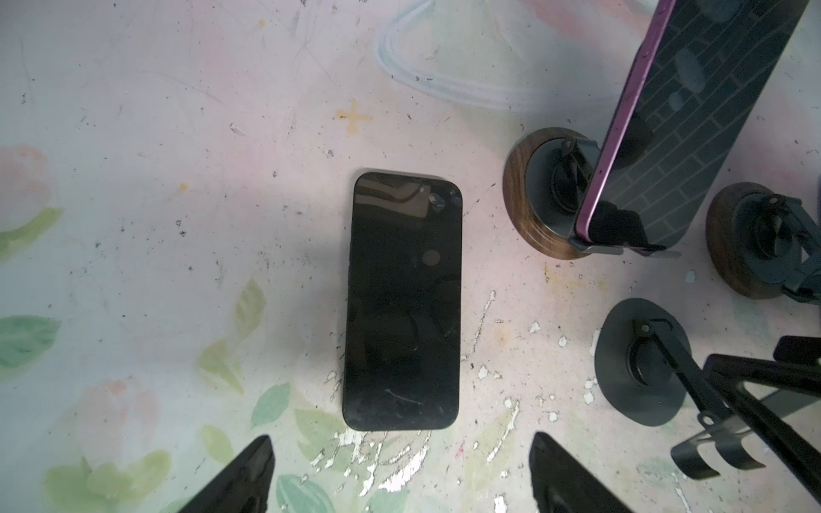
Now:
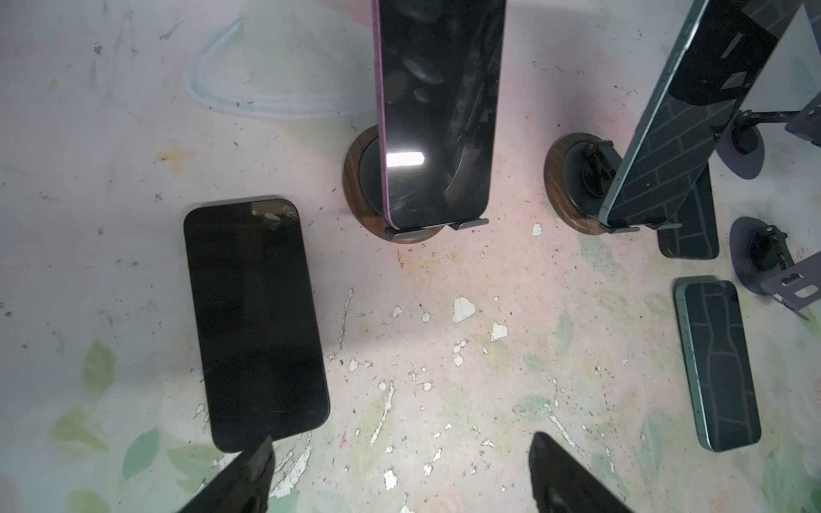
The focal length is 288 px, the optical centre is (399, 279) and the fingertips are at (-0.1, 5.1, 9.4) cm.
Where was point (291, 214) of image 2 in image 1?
[456, 200]
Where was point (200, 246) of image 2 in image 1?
[369, 210]
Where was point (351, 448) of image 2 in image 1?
[467, 460]
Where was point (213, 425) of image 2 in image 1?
[345, 396]
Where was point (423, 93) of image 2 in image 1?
[677, 99]
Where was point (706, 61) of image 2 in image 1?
out of view
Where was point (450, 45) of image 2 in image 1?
[726, 53]
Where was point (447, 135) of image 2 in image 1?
[676, 152]
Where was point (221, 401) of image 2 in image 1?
[358, 374]
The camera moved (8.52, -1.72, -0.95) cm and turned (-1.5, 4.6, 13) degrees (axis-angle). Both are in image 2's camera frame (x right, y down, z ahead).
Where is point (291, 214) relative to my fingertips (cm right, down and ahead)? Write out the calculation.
In image 1: (456, 200)
Lens distortion: small
With the camera's turn undone = (456, 200) rotated by (1.5, -4.6, -13) degrees = (413, 185)
Disparity in x = 413 - 291 = 122 px
Pixels from centre = 413 - 399 = 14 px
Depth = (focal length × move right - pixels from centre × move ahead) / disparity = (288 × 8.52 - 14 × (-0.95)) / 122 = (2453.76 - (-13.3)) / 122 = 2467.06 / 122 = 20.2 cm
Right of the camera ≈ -7.6 cm
Down from the camera ≈ -4.3 cm
Offset = (right, down, depth) - fingertips = (-7.6, -4.3, 20.2) - (-0.1, 5.1, 9.4) = (-7.5, -9.4, 10.8) cm
Is that point where the fingertips would close? no
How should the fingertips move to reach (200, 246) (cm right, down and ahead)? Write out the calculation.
In image 1: (369, 210)
Lens distortion: small
With the camera's turn undone = (369, 210) rotated by (1.5, -4.6, -13) degrees = (329, 212)
Disparity in x = 329 - 200 = 129 px
Pixels from centre = 329 - 399 = -70 px
Depth = (focal length × move right - pixels from centre × move ahead) / disparity = (288 × 8.52 - (-70) × (-0.95)) / 129 = (2453.76 - 66.5) / 129 = 2387.26 / 129 = 18.5 cm
Right of the camera = (x - centre x) × depth / focal length = (200 - 399) × 18.5 / 288 = -12.8 cm
Down from the camera = (y - centre y) × depth / focal length = (246 - 279) × 18.5 / 288 = -2.1 cm
Offset = (right, down, depth) - fingertips = (-12.8, -2.1, 18.5) - (-0.1, 5.1, 9.4) = (-12.7, -7.2, 9.1) cm
Is that point where the fingertips would close? no
